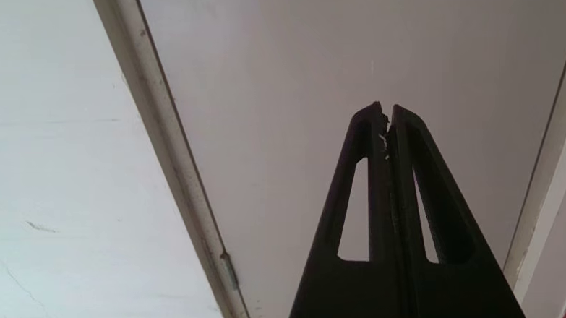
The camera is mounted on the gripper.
What is the depth value of the white panel door at x=350, y=6? (Unit: meters) Roughly is fine.
Around 0.52 m

Does the point at x=356, y=88 lie farther from the camera than the point at x=547, y=316? Answer yes or no.
No

How far is it from the point at x=19, y=303 over to the white panel door at x=350, y=6? (Unit: meters) Roughly is fine.
Around 0.86 m

Distance from the point at x=547, y=316 to the point at x=207, y=110? (Unit: meters) Roughly is fine.
Around 0.76 m

which one closer to camera, the point at x=207, y=110 or the point at x=155, y=217?
The point at x=207, y=110

Now find how far the point at x=155, y=217 is from the point at x=356, y=88. (Unit: meters) Roughly is fine.
Around 0.38 m

Say the depth of the point at x=139, y=212. (Unit: meters) Roughly is fine.
Around 0.76 m

